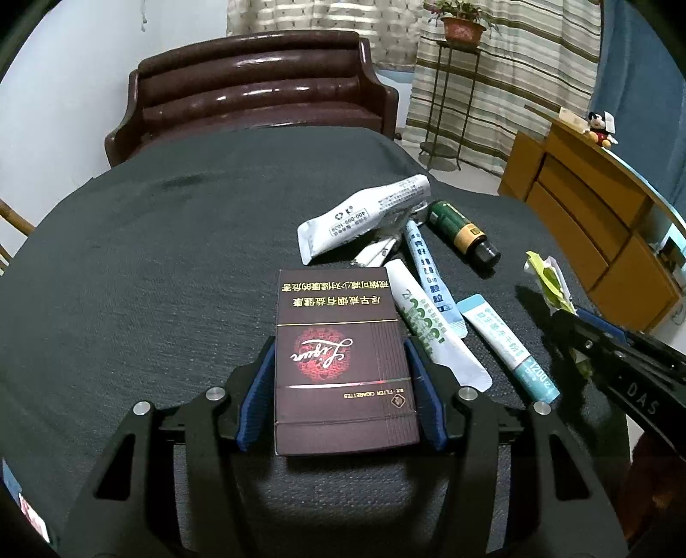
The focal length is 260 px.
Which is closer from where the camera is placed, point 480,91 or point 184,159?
point 184,159

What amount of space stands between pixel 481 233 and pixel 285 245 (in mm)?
148

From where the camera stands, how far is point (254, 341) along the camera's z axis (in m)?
0.137

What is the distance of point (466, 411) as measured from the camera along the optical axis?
6.7 centimetres

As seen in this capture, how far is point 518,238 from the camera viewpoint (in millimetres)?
214

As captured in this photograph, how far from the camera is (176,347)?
0.128m

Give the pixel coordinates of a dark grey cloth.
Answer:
(150,257)

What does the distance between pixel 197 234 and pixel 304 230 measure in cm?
9.3

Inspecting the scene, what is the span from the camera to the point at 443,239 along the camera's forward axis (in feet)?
0.673

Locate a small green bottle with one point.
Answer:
(461,231)

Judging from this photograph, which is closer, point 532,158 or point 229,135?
point 229,135

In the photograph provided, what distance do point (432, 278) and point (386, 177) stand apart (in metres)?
0.156

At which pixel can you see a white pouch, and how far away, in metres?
(365, 216), 0.172 metres

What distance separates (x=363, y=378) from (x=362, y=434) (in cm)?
2.3

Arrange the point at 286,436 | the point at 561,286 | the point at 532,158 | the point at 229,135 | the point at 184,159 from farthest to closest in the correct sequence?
the point at 532,158
the point at 229,135
the point at 184,159
the point at 561,286
the point at 286,436

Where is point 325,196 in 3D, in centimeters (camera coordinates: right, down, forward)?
(-1.8, -7.5, 23.7)

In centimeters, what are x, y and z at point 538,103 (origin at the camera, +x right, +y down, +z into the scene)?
(132.0, -118.1, 113.2)

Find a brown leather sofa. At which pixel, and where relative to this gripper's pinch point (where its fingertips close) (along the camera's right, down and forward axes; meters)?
(257,89), offset (-0.621, -1.360, 1.330)

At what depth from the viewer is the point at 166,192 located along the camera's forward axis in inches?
9.54

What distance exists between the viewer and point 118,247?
18.2 cm

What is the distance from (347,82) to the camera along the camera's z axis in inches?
62.66

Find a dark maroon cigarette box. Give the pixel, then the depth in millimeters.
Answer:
(338,356), 103 millimeters
